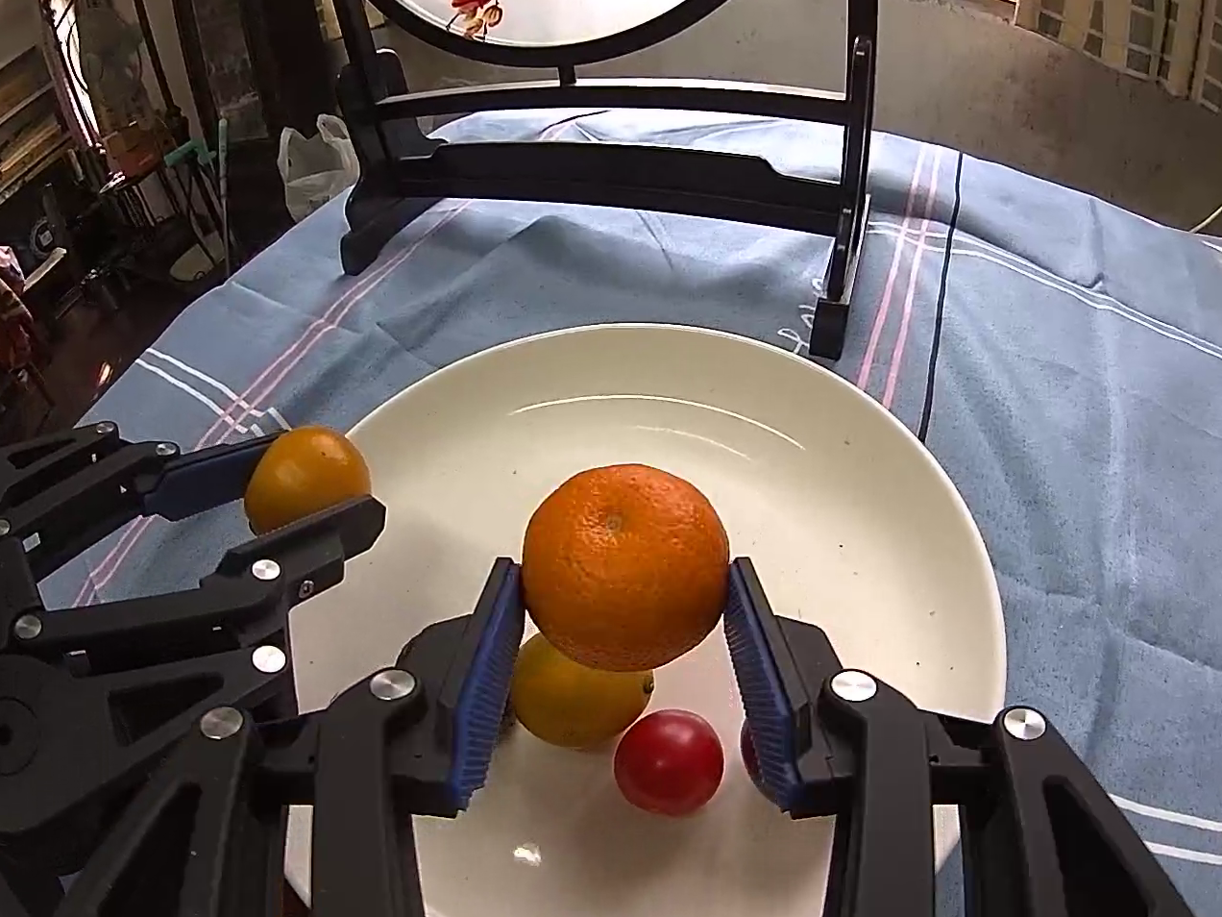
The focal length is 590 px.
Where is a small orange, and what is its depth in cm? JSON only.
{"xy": [623, 560], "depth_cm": 10.6}
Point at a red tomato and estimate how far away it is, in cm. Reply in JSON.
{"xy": [667, 764], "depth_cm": 13.5}
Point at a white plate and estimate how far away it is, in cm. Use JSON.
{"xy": [565, 904], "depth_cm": 12.9}
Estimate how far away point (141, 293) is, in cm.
218.1
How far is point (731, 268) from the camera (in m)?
0.34
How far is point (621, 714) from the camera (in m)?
0.15
